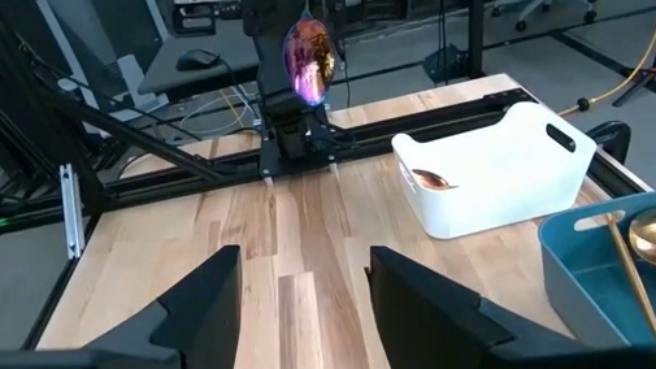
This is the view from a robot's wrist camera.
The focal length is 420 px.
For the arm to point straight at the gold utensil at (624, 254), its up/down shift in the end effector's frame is 13 centimeters down.
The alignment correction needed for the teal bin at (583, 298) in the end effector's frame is 23 centimeters to the right and 14 centimeters down.
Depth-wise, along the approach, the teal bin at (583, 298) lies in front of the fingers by 18 centimeters.
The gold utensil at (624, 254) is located 41 centimeters from the end effector's fingertips.
